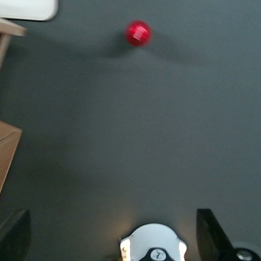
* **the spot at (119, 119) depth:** 702 mm
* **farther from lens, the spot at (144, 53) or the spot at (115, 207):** the spot at (115, 207)
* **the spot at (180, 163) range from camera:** 734 mm
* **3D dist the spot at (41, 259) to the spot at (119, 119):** 475 mm
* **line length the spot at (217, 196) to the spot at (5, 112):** 588 mm
